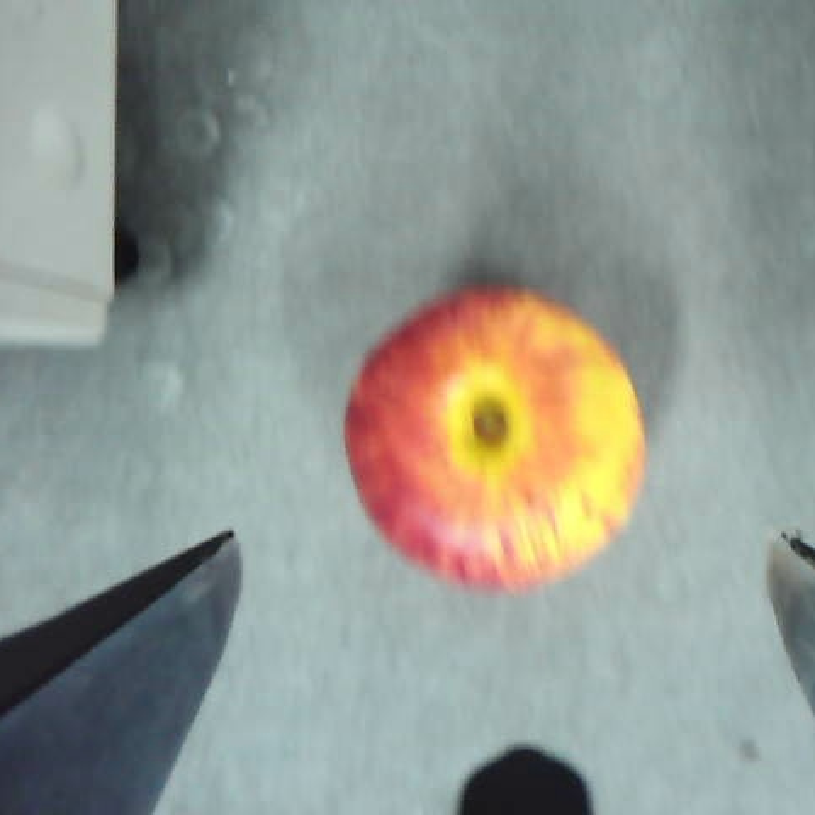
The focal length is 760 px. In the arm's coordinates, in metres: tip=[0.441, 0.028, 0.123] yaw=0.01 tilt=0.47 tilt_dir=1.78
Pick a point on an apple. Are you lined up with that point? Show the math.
Apple: pixel (494, 438)
Spot straight below the gripper: (530, 532)
Gap right in the picture: about -0.009 m
Gap up in the picture: about 0.022 m
Picture right, in the arm's axes = (cos(yaw), sin(yaw)) = (cos(0.01), sin(0.01)) = (1.000, 0.010)
Picture up, in the arm's axes = (-sin(yaw), cos(yaw)) = (-0.010, 1.000)
Move = gap right * picture right + gap up * picture up = -0.009 * (1.000, 0.010) + 0.022 * (-0.010, 1.000) = (-0.009, 0.022) m
Goal = tip + move = (0.441, 0.028) + (-0.009, 0.022) = (0.432, 0.050) m
Length of the move = sqrt((-0.009)^2 + 0.022^2) = 0.024 m
Lined up (within 0.02 m)? 0.024 >= 0.02, so no
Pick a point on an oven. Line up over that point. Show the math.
Oven: pixel (33, 168)
Spot straight below the gripper: (530, 532)
Gap right in the picture: about -0.115 m
Gap up in the picture: about 0.082 m
Picture right, in the arm's axes = (cos(yaw), sin(yaw)) = (cos(0.01), sin(0.01)) = (1.000, 0.010)
Picture up, in the arm's axes = (-sin(yaw), cos(yaw)) = (-0.010, 1.000)
Move = gap right * picture right + gap up * picture up = -0.115 * (1.000, 0.010) + 0.082 * (-0.010, 1.000) = (-0.116, 0.081) m
Goal = tip + move = (0.441, 0.028) + (-0.116, 0.081) = (0.325, 0.109) m
Length of the move = sqrt((-0.116)^2 + 0.081^2) = 0.141 m
Lined up before moving (within 0.02 m)? 0.141 >= 0.02, so no
